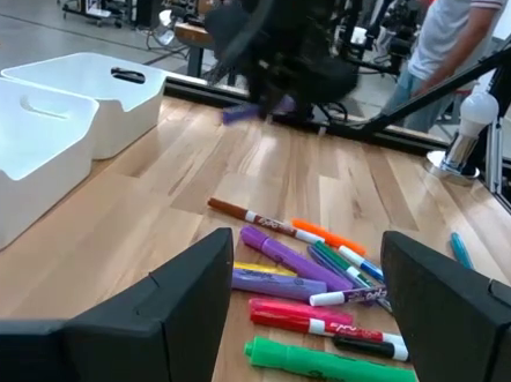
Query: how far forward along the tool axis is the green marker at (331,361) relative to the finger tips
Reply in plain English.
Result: Depth-wise, along the approach, the green marker at (331,361) lies in front of the fingers by 0.103m.
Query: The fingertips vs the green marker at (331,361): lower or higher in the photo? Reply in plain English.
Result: The fingertips are higher in the photo.
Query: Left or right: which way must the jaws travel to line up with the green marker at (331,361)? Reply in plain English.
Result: Relative to my fingers, the green marker at (331,361) is on my right.
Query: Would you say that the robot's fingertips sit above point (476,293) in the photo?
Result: Yes.
